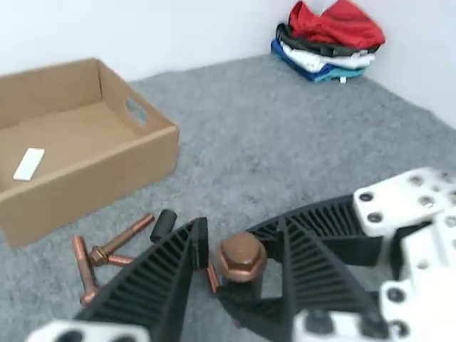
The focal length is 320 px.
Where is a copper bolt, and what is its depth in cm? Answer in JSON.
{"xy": [98, 254], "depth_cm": 29.3}
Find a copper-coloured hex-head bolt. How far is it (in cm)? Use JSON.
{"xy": [241, 256], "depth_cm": 12.4}
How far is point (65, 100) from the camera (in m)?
0.441
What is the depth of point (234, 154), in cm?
44.5
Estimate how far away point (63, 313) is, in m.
0.268
